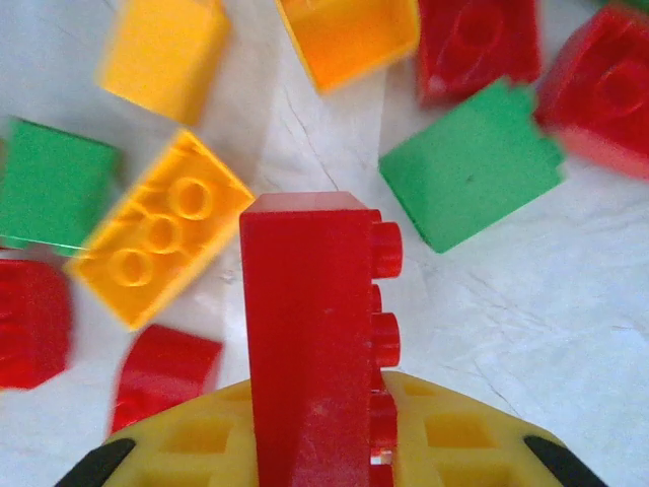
Q1. Distance of pixel (379, 352) from the lens? Roughly is fine. Reply in plain English.
A1. From the lens, pixel (379, 352) is about 6 cm away.

Q2. Next: the long red brick at (313, 336) or pixel (272, 72), which is closer to the camera? Reply in plain English.
A2. Looking at the long red brick at (313, 336) and pixel (272, 72), what sits nearer the lens is the long red brick at (313, 336).

Q3. How much farther into the scene does pixel (33, 54) lie than pixel (477, 417)? Roughly is fine. Reply in plain English.
A3. The additional distance from the camera to pixel (33, 54), beyond pixel (477, 417), is 8 cm.

Q4. quick q: pixel (90, 314) under 8 cm from the cam? Answer yes or no.
A4. no

Q5. which of pixel (62, 296) and pixel (42, 163) does the camera see from farther away
Reply in plain English.
A5. Looking at pixel (62, 296) and pixel (42, 163), the one further back is pixel (62, 296).

Q6. What's the spatial distance between pixel (62, 296) and the long red brick at (313, 336)? Roughly is fine. Reply in plain English.
A6. Pixel (62, 296) and the long red brick at (313, 336) are 14 cm apart.

